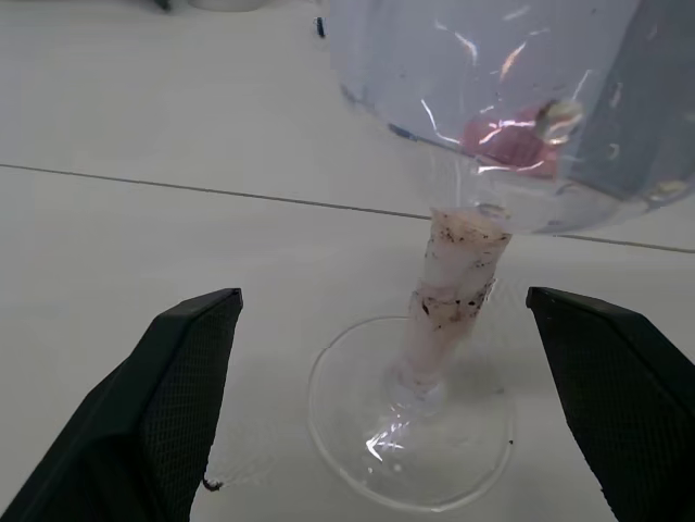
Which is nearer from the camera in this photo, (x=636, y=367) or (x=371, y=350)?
(x=636, y=367)

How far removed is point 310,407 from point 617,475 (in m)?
0.094

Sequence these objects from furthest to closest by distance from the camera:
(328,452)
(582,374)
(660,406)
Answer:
(328,452), (582,374), (660,406)

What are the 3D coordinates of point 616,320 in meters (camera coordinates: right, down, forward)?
(0.047, 0.009, 0.073)

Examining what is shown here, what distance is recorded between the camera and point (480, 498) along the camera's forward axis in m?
0.129

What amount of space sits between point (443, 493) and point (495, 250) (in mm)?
83

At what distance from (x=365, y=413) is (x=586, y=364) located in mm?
84

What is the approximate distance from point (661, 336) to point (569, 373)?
21 millimetres

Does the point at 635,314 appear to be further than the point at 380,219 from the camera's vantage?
No

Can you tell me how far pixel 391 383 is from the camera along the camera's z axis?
15.3 centimetres

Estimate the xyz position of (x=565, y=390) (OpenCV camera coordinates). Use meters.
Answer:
(0.045, 0.026, 0.088)

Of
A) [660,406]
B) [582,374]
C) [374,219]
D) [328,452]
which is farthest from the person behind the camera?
[374,219]

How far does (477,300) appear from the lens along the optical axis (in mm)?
102

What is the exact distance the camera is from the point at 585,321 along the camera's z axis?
0.079 m

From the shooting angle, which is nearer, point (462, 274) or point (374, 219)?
point (462, 274)

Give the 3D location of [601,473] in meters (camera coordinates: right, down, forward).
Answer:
(0.045, 0.037, 0.076)

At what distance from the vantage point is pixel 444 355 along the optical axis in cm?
12.2

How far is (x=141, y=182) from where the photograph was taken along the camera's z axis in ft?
0.760

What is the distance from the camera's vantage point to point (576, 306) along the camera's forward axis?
0.083 m

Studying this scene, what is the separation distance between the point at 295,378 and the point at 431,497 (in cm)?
5.7

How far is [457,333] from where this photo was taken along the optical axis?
0.359 ft

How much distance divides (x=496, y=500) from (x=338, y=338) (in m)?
0.074

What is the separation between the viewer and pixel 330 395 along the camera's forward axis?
0.147 m
